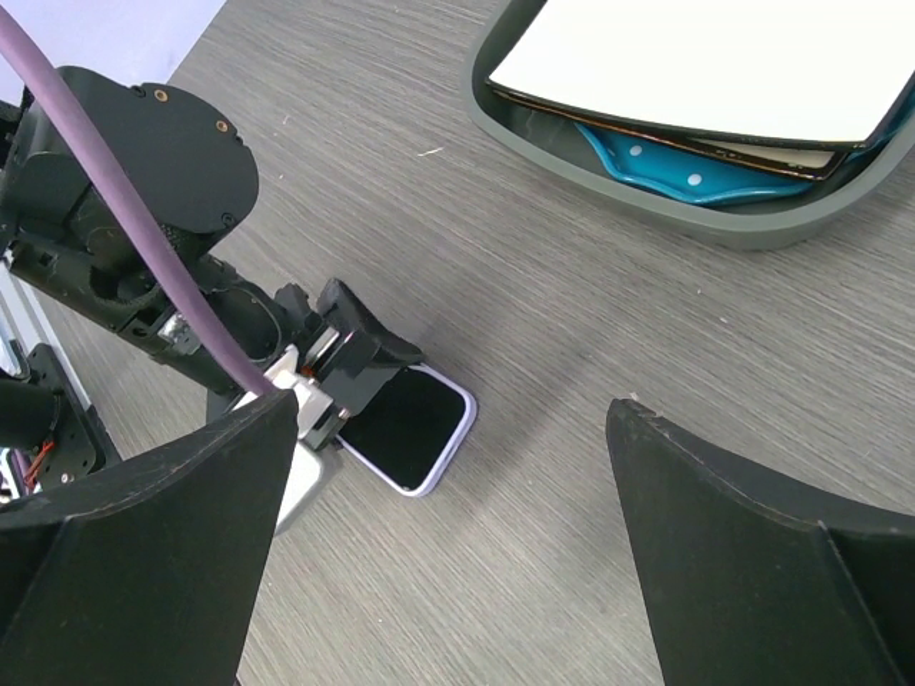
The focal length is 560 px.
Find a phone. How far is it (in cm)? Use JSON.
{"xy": [411, 429], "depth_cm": 36.0}
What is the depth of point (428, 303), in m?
0.395
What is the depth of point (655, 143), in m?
0.335
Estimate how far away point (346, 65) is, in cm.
52.0
